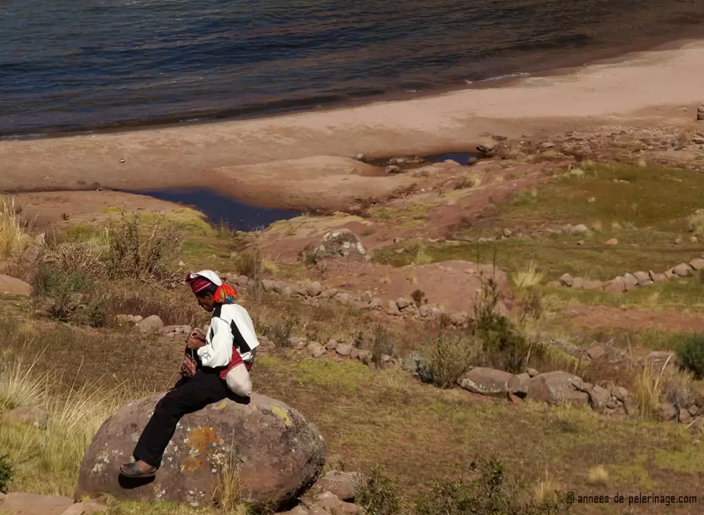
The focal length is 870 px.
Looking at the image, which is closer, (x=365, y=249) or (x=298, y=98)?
(x=365, y=249)

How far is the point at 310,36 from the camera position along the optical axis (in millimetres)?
45562

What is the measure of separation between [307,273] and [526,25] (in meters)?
33.4

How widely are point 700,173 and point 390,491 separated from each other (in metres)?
19.5

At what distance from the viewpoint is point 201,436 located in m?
6.62

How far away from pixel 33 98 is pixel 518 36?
78.4ft

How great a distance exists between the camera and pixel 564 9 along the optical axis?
1998 inches

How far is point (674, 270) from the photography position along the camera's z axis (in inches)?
674

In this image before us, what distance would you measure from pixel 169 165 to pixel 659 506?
2203cm

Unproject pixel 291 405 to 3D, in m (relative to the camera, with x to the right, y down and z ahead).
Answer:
(-0.70, 1.70, 10.06)

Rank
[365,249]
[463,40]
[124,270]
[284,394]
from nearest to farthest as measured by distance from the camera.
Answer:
1. [284,394]
2. [124,270]
3. [365,249]
4. [463,40]

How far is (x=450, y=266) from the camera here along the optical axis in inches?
668

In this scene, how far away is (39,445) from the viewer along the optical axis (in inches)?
300

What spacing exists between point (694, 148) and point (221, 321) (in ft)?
77.2

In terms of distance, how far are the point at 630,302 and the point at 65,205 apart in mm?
15296

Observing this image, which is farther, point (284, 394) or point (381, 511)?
point (284, 394)

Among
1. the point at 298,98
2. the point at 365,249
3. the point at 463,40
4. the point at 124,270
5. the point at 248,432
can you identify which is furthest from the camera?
the point at 463,40

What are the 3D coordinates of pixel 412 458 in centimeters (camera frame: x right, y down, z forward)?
(62, 207, 898)

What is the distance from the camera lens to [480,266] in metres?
17.3

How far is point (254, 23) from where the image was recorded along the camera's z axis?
48.8 metres

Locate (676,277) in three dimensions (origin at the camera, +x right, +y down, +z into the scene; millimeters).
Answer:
(6292, 380, 16922)

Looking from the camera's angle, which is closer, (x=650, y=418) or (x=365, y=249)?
(x=650, y=418)

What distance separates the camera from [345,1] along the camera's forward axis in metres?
53.5
